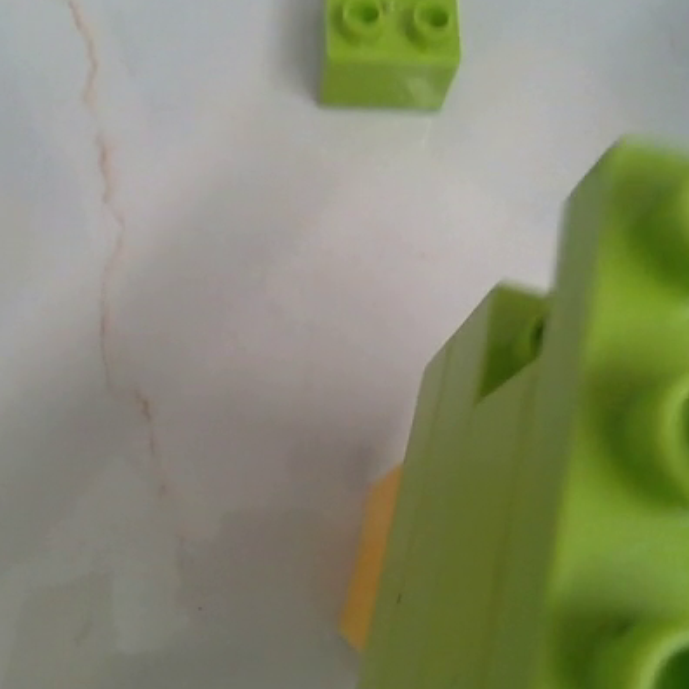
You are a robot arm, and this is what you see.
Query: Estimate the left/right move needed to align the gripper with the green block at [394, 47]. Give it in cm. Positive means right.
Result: 2.1
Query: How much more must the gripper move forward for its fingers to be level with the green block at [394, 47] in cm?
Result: 10.5
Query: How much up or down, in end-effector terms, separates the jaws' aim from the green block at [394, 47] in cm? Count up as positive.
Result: 7.1
